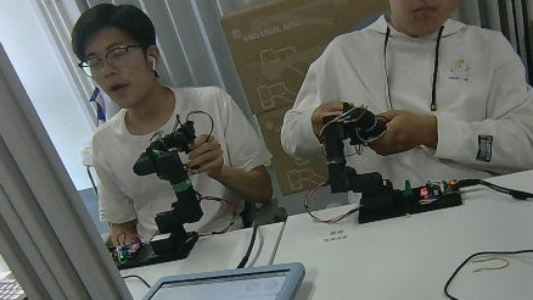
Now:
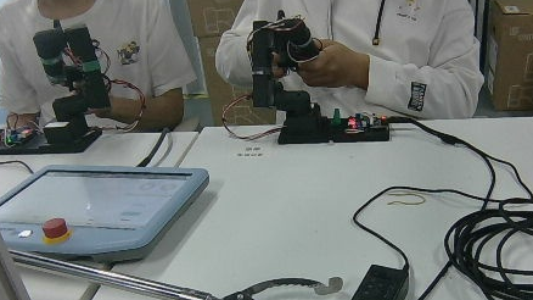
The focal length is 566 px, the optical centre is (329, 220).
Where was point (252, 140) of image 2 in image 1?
[334, 223]
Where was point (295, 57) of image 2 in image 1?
[364, 138]
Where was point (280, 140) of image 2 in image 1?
[360, 220]
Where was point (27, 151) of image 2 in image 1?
[138, 264]
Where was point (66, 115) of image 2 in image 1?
[167, 227]
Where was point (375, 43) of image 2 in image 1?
[433, 109]
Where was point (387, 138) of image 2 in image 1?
[460, 202]
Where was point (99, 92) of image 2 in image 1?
[193, 206]
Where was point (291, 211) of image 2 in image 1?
[385, 292]
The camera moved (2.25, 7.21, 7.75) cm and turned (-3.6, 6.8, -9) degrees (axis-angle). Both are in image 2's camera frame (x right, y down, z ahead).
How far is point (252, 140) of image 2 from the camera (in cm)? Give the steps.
In image 1: (334, 223)
Lens distortion: small
Without the rotation = (334, 223) rotated by (3.6, -6.8, 9) degrees = (269, 183)
Shift in y = 183 − 140 = 43 px
Pixels from centre = 183 − 220 = -37 px
Depth = (focal length × move down − pixels from centre × move ahead) / shift = (566 × 7.21 − (-37) × 7.75) / 43 = (4080.86 − (-286.75)) / 43 = 4367.61 / 43 = 101.6 cm
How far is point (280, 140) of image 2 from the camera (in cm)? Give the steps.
In image 1: (360, 220)
Lens distortion: small
Without the rotation = (360, 220) rotated by (3.6, -6.8, 9) degrees = (295, 184)
Shift in y = 184 − 140 = 44 px
Pixels from centre = 184 − 220 = -36 px
Depth = (focal length × move down − pixels from centre × move ahead) / shift = (566 × 7.21 − (-36) × 7.75) / 44 = (4080.86 − (-279)) / 44 = 4359.86 / 44 = 99.1 cm
